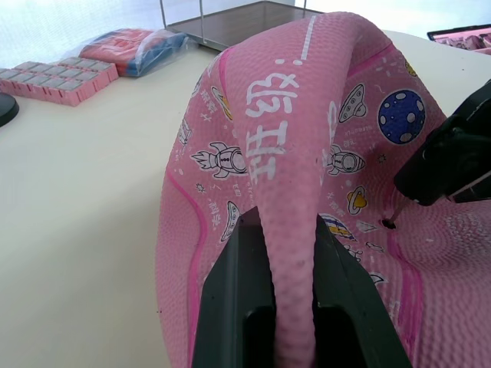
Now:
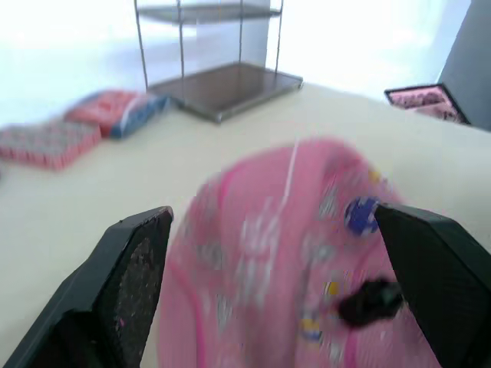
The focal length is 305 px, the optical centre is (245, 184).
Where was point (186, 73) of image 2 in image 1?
[205, 11]
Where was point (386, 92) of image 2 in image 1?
[429, 34]
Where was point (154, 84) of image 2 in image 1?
[172, 22]
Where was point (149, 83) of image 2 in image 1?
[168, 24]
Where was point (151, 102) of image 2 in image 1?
[168, 37]
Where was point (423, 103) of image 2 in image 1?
[473, 46]
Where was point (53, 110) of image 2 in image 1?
[69, 50]
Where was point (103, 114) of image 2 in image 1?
[119, 50]
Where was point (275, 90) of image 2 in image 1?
hidden
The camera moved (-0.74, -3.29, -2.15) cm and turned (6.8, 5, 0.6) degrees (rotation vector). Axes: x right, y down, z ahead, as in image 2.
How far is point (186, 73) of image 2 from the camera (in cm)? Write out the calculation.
In image 1: (205, 11)
Lens distortion: small
With the camera's turn undone = (205, 11) rotated by (-6.8, -5, -0.6) degrees = (179, 54)
Parallax in y = 54 - 73 = -19 px
Pixels from centre = 54 - 184 = -130 px
Depth = (focal length * move down - pixels from centre * move ahead) / parallax = (305 * (-3.29) - (-130) * (-2.15)) / (-19) = (-1003.45 - 279.5) / (-19) = -1282.95 / (-19) = 67.5 cm
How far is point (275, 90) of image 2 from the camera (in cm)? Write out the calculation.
In image 1: hidden, so can't triangulate
Depth by eye: about 62.2 cm
